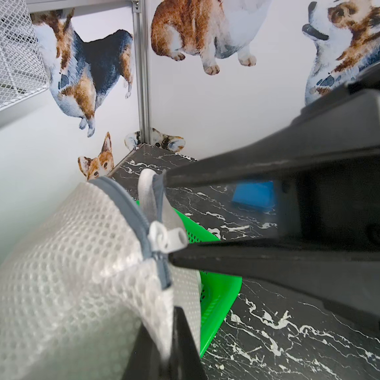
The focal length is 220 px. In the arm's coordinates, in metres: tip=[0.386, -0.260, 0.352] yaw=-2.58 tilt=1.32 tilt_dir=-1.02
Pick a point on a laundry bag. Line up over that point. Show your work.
Laundry bag: pixel (62, 274)
Where the gripper would land: (166, 318)
Offset right in the picture ≈ -0.041 m
Offset up in the picture ≈ 0.007 m
Picture right, in the arm's axes = (cos(yaw), sin(yaw)) = (cos(-2.58), sin(-2.58)) = (-0.846, -0.533)
Picture up, in the arm's axes = (-sin(yaw), cos(yaw)) = (0.533, -0.846)
Move = offset right × picture right + offset up × picture up = -0.041 × (-0.846, -0.533) + 0.007 × (0.533, -0.846) = (0.038, 0.016) m
Goal = tip + move = (0.386, -0.260) + (0.038, 0.016) = (0.424, -0.244) m
Distance to move = √(0.038² + 0.016²) = 0.041 m
Lined up before the move (within 0.02 m)? 0.041 ≥ 0.02, so no
